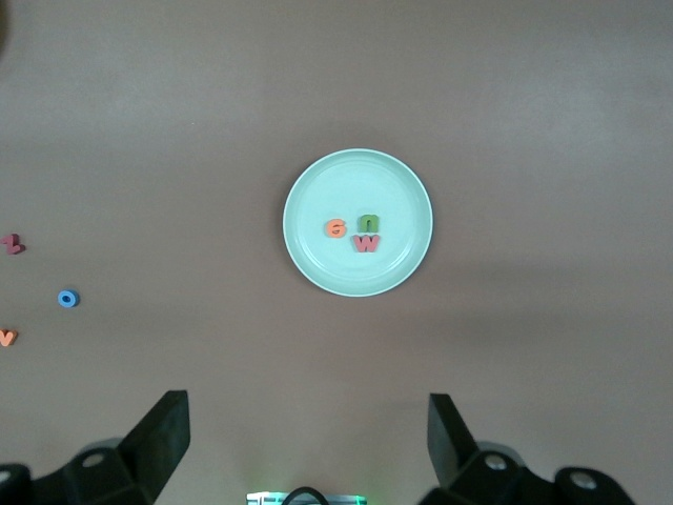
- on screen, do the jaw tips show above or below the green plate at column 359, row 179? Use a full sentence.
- The jaw tips appear below the green plate at column 359, row 179 in the image.
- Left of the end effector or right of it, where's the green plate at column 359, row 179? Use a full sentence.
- In this image, the green plate at column 359, row 179 sits on the gripper's right.
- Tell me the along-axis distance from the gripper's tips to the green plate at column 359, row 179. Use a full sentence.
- The axial distance from the jaws to the green plate at column 359, row 179 is 0.399m.
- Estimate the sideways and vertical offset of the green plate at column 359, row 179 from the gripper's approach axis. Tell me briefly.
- You'd move 0.041m right and 0.115m up.
